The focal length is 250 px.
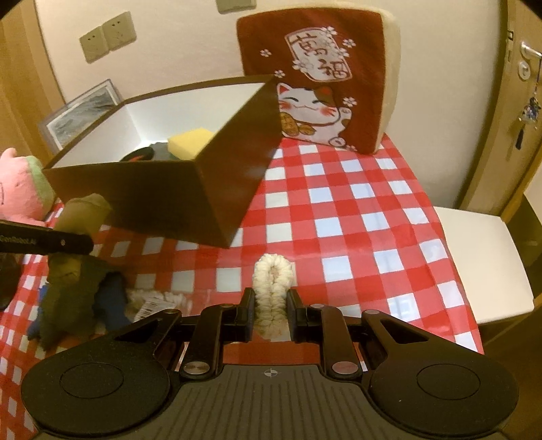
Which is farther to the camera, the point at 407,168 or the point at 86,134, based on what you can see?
the point at 86,134

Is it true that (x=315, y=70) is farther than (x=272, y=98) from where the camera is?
No

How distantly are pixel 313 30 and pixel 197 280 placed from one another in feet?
1.15

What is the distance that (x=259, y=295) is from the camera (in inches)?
5.33

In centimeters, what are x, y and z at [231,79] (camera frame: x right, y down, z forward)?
(-6.4, -25.5, 35.8)

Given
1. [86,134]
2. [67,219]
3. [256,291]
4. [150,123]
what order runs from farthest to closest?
[150,123]
[86,134]
[67,219]
[256,291]

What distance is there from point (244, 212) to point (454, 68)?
0.70 meters

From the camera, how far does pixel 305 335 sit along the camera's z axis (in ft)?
0.31

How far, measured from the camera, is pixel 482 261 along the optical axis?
21.73 inches

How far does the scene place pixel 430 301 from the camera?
0.20m

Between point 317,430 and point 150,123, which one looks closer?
point 317,430

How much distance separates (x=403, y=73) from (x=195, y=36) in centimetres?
52.1

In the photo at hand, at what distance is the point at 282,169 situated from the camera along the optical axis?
36.6 cm

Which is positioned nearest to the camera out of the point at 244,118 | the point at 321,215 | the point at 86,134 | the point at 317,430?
the point at 317,430

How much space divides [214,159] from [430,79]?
0.65 meters

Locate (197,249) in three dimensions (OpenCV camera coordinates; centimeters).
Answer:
(-8.5, 1.8, 28.9)

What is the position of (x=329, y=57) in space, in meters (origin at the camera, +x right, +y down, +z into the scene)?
(0.079, -0.238, 0.273)

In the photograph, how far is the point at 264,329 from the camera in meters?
0.13

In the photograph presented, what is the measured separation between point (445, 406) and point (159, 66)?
717 mm

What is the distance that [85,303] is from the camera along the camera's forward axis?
22.4cm

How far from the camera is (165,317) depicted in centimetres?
8.3

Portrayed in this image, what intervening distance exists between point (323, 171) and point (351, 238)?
0.13 m

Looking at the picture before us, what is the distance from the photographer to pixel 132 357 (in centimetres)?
5.6
